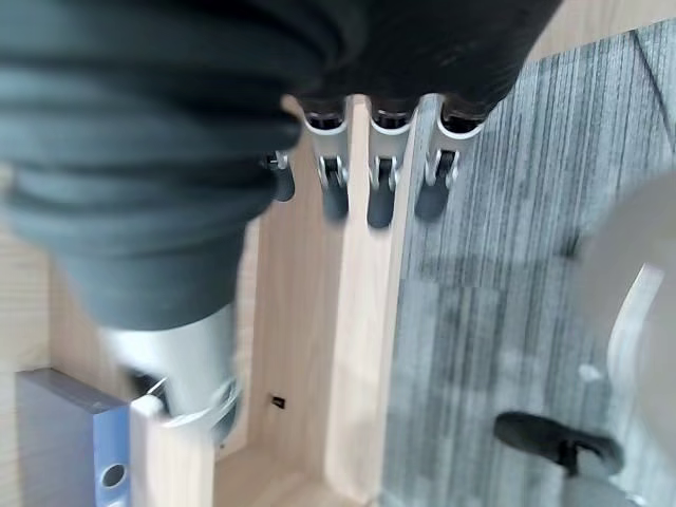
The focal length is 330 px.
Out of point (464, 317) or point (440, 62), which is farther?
point (464, 317)

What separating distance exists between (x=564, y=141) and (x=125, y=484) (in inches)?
30.61

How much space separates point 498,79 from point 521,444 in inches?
26.20

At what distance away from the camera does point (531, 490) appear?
56.5 cm

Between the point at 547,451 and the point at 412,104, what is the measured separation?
0.66 metres

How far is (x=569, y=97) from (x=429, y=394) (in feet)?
1.87

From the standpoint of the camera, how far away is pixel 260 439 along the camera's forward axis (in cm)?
79.6

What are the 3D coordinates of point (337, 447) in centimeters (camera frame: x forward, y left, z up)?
(69.6, -3.1, -37.8)

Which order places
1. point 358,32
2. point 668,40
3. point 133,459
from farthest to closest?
point 668,40 > point 133,459 > point 358,32

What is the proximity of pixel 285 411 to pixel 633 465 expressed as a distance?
2.020 ft

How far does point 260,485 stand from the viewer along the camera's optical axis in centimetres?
65.7

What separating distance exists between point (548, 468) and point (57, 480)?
718 millimetres

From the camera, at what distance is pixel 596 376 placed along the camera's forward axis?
0.52 m

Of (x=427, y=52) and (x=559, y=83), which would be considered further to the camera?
(x=559, y=83)

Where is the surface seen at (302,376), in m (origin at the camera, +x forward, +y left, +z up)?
(0.741, 0.045, -0.245)

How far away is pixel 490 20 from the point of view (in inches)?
2.28

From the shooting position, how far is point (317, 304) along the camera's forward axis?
28.46 inches

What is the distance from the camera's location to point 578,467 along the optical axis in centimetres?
50.7

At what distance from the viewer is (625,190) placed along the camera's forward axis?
50.0 centimetres

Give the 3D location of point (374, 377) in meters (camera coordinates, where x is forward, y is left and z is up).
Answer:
(0.663, -0.103, -0.221)

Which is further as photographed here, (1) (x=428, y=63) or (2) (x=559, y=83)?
(2) (x=559, y=83)

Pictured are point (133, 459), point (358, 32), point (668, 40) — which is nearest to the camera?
point (358, 32)

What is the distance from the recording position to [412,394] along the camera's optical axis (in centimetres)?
67.7
